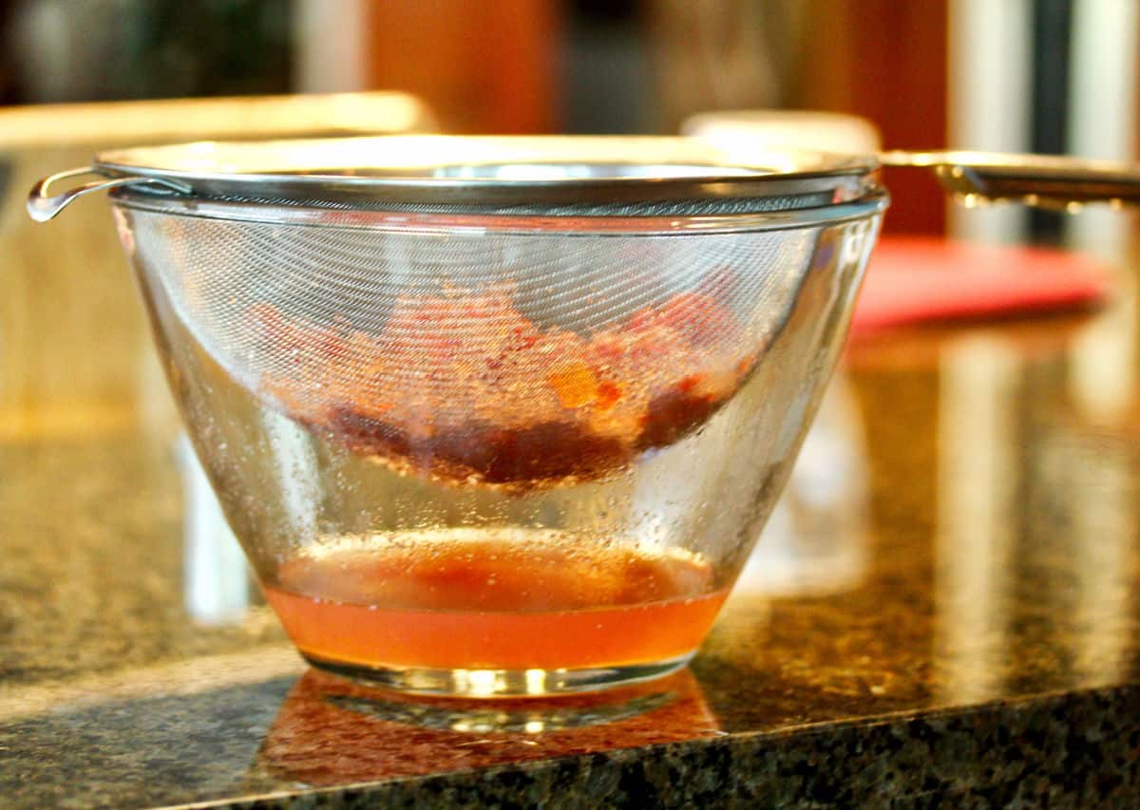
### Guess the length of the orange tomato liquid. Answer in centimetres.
approx. 11.8 centimeters

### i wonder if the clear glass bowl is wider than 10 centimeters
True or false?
true

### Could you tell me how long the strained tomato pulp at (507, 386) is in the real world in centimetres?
approx. 12.3 centimeters

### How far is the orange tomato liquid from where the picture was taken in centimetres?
approx. 61.8 centimeters

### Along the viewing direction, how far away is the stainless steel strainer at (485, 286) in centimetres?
approx. 60.1 centimeters

